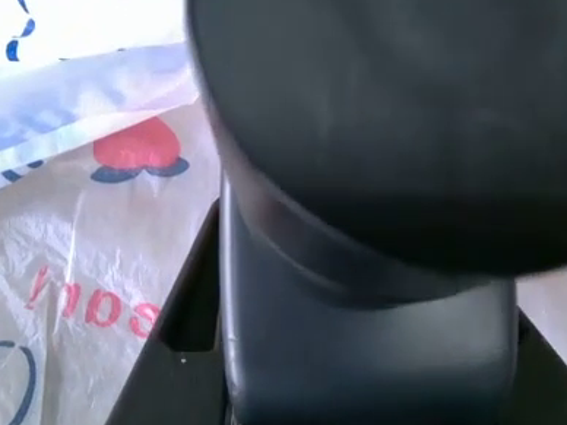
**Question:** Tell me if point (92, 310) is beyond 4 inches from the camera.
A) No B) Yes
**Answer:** B

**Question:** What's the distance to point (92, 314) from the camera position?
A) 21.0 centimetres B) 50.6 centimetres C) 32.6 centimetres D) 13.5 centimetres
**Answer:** D

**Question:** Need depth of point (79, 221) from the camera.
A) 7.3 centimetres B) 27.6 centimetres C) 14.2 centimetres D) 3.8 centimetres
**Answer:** C

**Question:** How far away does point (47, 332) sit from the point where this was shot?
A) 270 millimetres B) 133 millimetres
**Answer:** B

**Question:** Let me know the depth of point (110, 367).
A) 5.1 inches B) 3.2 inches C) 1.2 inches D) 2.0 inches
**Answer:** A

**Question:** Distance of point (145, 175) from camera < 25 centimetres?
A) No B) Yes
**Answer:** B

